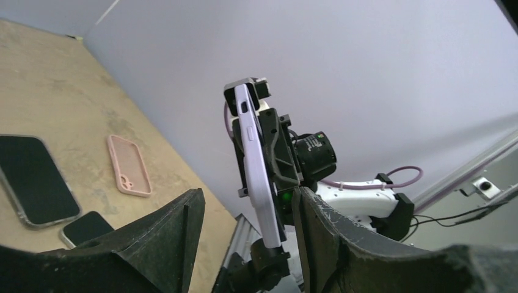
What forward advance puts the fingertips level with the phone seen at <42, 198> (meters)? 0.108 meters
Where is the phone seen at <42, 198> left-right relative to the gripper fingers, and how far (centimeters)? left by 29.3 centimeters
